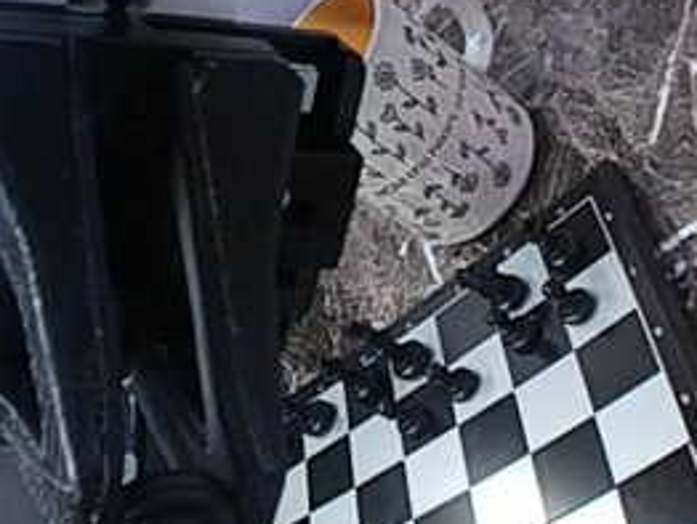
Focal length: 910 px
(1) Tell me if the spot at pixel (341, 27) is nearer to the camera than 20 cm. Return a boolean.
Solution: false
(2) Which is the more distant of the spot at pixel (450, 288) and the spot at pixel (62, 387)?
Solution: spot at pixel (450, 288)
(3) I'd like to know which is nearer the camera: the spot at pixel (70, 187) or the spot at pixel (168, 118).
Solution: spot at pixel (70, 187)
(4) What distance is the spot at pixel (216, 232) from the camera at, in cm?
Solution: 12.0
(5) What's the depth of the spot at pixel (3, 46) in this frame, in cm?
Solution: 13.0
(6) Distance of the spot at pixel (450, 288) relative to the spot at pixel (341, 27), in cm?
Solution: 13.6
(7) Measure how far the spot at pixel (62, 387) and the spot at pixel (70, 187) are from each other. [cm]
Solution: 3.0
